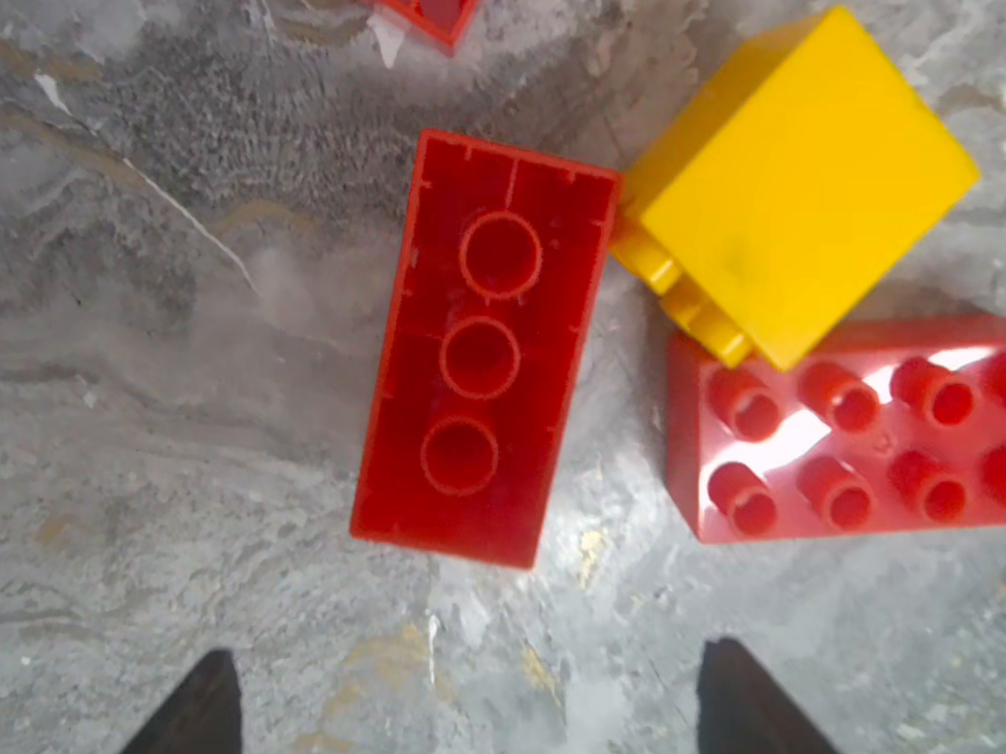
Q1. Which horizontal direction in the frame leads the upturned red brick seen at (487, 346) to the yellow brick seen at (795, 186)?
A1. right

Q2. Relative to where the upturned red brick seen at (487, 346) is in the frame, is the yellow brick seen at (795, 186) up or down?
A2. up

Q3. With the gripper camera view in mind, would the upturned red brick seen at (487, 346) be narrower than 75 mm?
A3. yes

